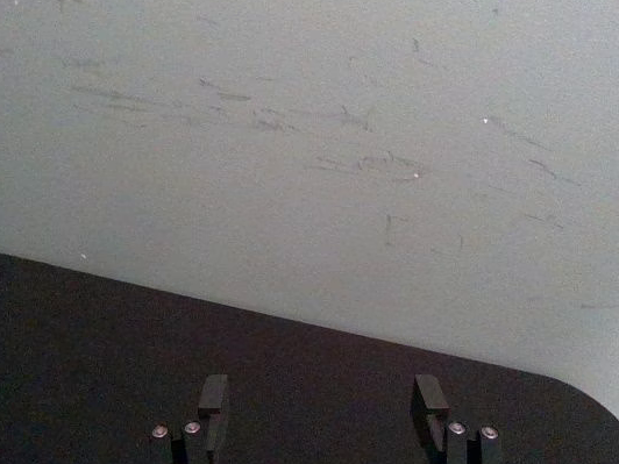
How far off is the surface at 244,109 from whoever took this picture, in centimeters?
34.5 cm.

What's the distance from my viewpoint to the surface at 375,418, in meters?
0.330 m.

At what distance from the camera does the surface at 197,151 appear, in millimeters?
361 mm.

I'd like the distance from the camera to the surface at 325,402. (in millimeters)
330 mm.

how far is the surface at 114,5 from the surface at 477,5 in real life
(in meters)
0.249 m.

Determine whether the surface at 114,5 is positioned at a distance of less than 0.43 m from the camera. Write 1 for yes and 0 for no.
1

